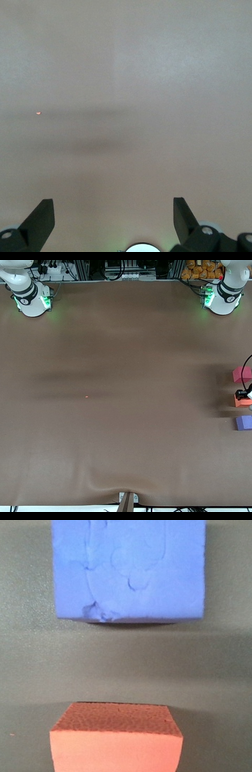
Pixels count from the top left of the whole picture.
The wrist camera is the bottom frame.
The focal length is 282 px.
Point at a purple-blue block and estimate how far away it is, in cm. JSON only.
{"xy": [129, 563], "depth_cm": 11.0}
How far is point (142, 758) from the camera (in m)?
0.13
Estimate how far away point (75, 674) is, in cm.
17.8
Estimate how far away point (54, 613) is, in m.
0.17
